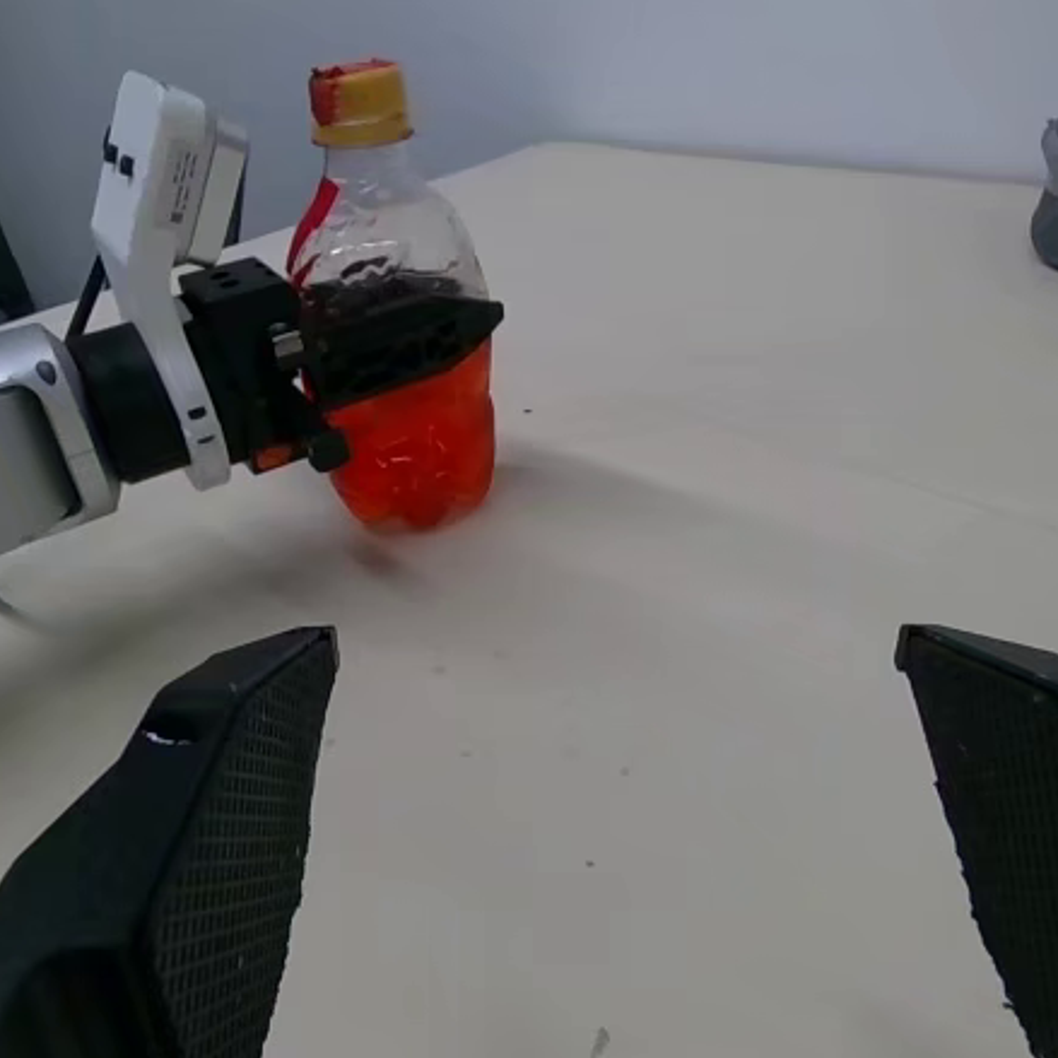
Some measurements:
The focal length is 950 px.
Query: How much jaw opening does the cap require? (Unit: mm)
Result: That'd be about 29 mm.
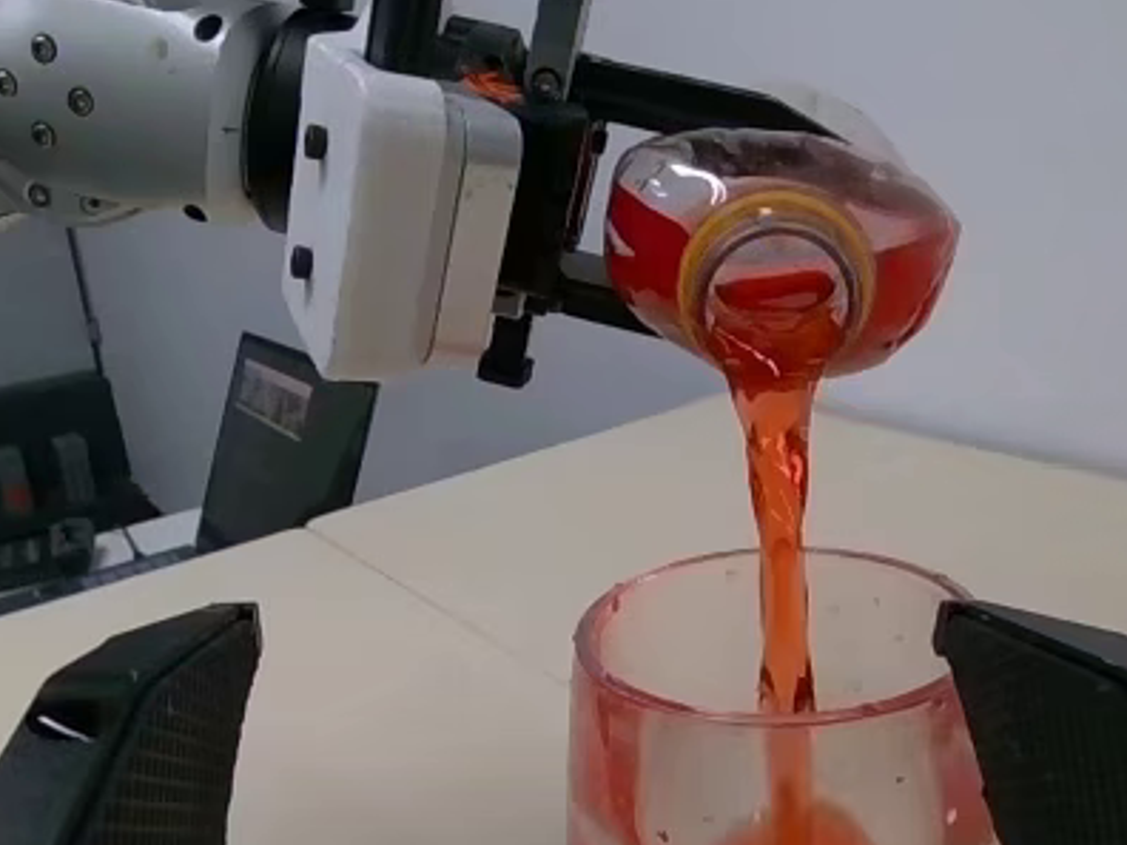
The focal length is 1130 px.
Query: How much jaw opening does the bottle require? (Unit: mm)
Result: That'd be about 60 mm.
